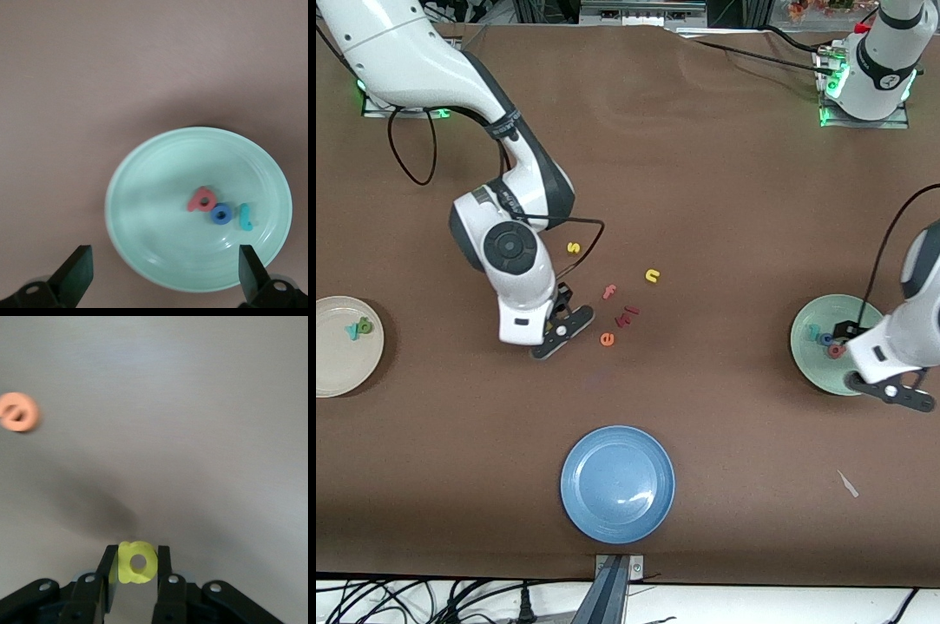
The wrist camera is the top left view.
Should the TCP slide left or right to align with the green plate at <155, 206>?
left
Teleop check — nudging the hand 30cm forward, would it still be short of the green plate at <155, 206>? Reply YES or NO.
NO
